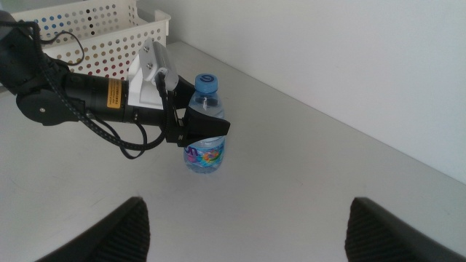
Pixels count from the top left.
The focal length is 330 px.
The estimated depth of the bottle from the camera is 480 millimeters.
The estimated depth of the cap from the camera is 429 millimeters.
The cap is approximately 29 millimeters in width.
